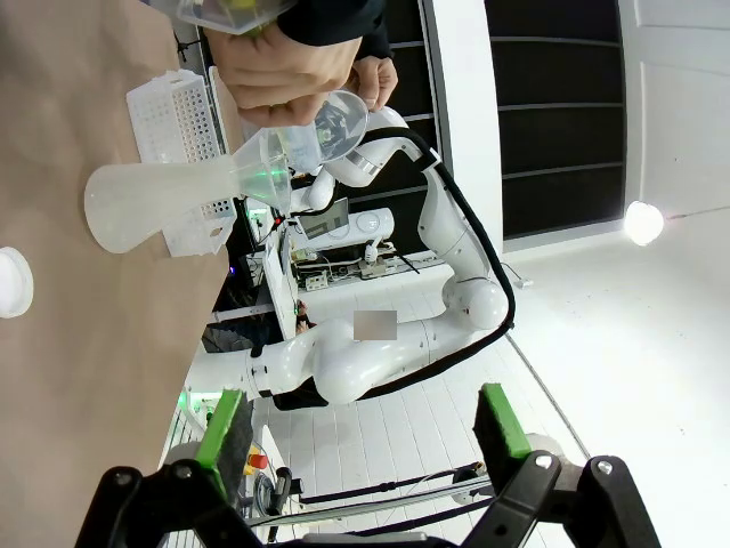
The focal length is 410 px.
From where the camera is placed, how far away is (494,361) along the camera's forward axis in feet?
11.64

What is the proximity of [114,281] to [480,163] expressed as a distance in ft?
15.43

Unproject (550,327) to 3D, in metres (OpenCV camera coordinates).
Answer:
(1.857, 0.450, 3.793)

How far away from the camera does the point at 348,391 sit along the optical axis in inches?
30.67

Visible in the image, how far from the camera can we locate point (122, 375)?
390 millimetres

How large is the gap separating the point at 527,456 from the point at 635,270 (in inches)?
209.59

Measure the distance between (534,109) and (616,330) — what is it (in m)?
2.75

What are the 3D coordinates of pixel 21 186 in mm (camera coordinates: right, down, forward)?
(-292, -81, 258)

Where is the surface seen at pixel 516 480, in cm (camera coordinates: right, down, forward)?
(3.7, 4.8, 8.7)

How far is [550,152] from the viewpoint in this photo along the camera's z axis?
4.72 meters

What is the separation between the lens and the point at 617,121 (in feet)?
14.91

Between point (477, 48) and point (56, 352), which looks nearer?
point (56, 352)

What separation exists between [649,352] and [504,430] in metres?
4.03

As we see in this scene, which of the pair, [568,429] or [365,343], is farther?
[568,429]

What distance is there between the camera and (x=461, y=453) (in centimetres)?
276.9

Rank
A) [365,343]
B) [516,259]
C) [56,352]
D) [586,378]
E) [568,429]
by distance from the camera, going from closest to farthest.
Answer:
1. [56,352]
2. [365,343]
3. [568,429]
4. [586,378]
5. [516,259]

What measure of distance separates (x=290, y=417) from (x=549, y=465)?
11.588 feet

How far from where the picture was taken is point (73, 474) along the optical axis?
259mm

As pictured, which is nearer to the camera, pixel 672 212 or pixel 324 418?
pixel 324 418

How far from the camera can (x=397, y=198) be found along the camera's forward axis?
16.060ft

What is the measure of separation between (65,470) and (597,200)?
243.40 inches

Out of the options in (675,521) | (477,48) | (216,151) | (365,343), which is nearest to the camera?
(216,151)

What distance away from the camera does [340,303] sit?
4.79 m
